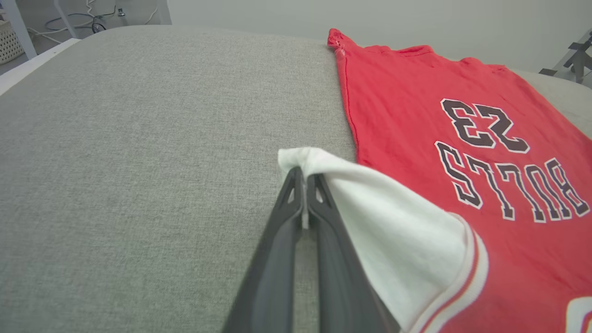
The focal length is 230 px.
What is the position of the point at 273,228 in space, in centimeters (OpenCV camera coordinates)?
(-0.7, 2.2, 7.1)

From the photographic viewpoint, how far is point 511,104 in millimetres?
303

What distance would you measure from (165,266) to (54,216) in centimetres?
8.9

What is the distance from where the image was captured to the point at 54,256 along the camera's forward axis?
13.4 centimetres

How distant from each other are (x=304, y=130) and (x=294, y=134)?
0.038ft

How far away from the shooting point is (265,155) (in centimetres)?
19.6

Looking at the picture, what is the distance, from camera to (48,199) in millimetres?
153

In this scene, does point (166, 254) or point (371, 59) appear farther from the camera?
point (371, 59)

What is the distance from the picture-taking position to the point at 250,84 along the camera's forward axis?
0.846 feet

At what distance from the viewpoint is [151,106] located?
0.721 ft

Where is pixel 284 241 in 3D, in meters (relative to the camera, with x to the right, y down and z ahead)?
(-0.003, 0.025, 0.067)

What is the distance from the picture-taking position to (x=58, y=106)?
214mm

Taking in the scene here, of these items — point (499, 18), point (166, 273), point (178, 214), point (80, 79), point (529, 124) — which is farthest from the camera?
point (499, 18)

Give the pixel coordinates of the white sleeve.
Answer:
(370, 208)

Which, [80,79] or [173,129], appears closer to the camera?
[173,129]

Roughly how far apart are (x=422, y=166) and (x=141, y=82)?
0.301 m

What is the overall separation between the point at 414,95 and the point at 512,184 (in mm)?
138

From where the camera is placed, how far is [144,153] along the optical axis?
185 millimetres
